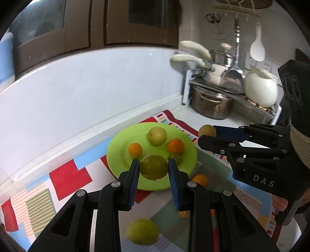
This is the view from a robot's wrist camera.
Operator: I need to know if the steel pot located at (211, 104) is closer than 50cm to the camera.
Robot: Yes
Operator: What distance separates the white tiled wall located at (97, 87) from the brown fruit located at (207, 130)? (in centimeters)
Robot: Approximately 25.1cm
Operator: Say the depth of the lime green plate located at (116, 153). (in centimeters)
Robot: Approximately 27.5cm
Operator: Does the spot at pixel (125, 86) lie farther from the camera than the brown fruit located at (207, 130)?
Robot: Yes
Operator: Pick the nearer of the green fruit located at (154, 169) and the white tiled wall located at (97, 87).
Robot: The green fruit
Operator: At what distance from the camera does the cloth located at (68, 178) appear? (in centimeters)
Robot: Approximately 21.4cm
